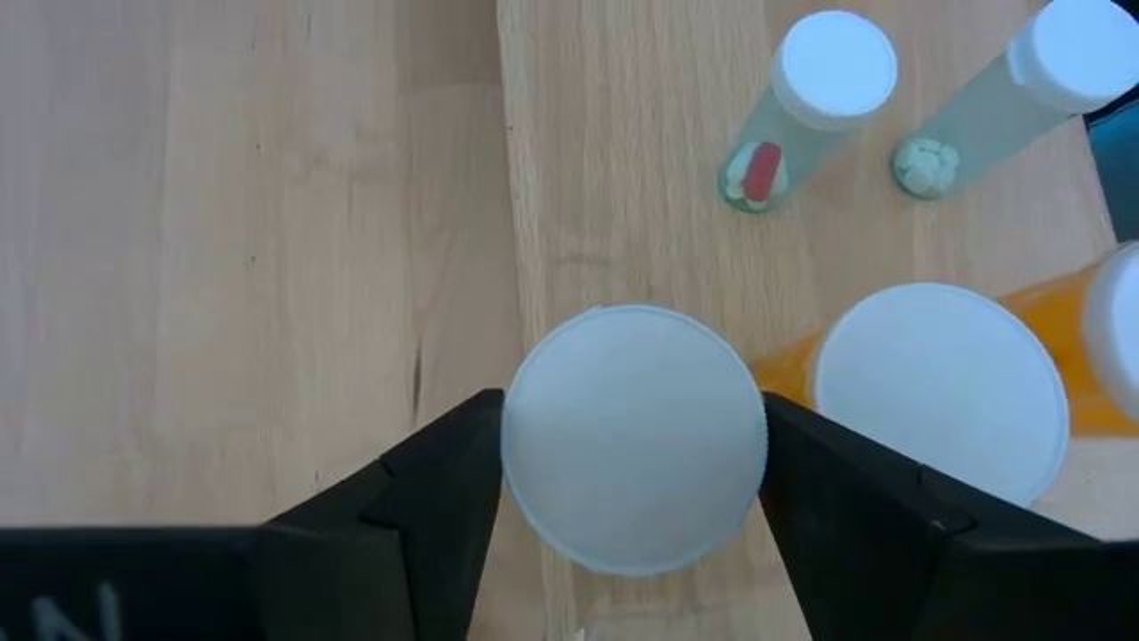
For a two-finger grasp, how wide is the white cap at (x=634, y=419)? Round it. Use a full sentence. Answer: From the image, the width of the white cap at (x=634, y=419) is estimated at 4 centimeters.
